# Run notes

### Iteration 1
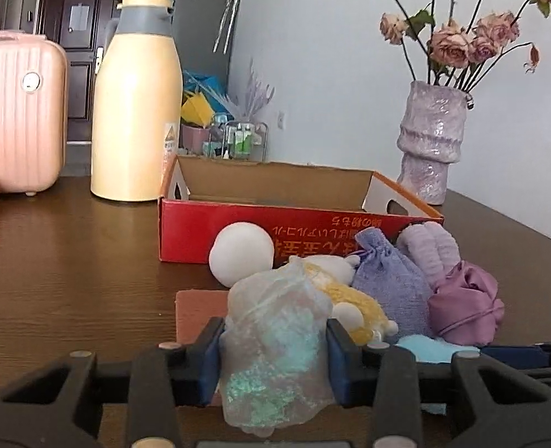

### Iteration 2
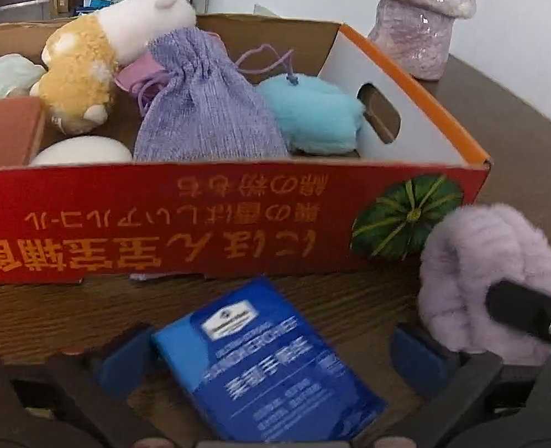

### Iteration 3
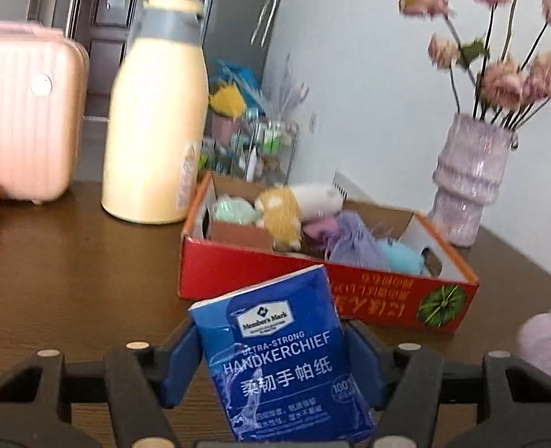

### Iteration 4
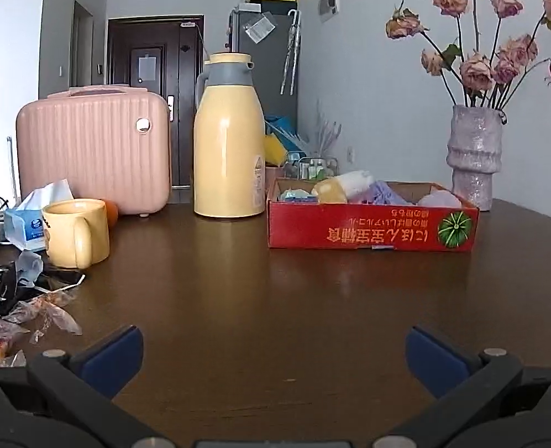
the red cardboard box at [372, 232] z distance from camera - 60.1 cm
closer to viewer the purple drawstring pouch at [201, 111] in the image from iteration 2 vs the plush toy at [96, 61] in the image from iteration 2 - The purple drawstring pouch
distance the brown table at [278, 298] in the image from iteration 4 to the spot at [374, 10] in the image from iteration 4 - 182.0 cm
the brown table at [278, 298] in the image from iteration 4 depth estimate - 45.1 cm
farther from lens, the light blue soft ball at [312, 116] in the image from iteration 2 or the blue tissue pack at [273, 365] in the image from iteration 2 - The light blue soft ball
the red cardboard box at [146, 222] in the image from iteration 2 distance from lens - 15.9 cm
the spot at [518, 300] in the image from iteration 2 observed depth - 13.3 cm
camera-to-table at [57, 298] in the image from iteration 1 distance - 33.2 cm
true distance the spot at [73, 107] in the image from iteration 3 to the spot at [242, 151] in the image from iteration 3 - 188.1 cm
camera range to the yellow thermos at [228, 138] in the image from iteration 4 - 73.9 cm
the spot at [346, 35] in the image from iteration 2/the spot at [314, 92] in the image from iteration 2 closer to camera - The spot at [314, 92] in the image from iteration 2
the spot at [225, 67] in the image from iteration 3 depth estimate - 269.3 cm
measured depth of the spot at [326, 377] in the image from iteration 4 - 30.6 cm
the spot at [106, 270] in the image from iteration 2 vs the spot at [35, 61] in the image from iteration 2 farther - The spot at [35, 61] in the image from iteration 2
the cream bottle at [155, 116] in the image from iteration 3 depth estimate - 50.9 cm
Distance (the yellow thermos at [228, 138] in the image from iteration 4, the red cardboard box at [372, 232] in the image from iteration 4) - 31.6 cm
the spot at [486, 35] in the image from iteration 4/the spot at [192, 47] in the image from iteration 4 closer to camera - The spot at [486, 35] in the image from iteration 4
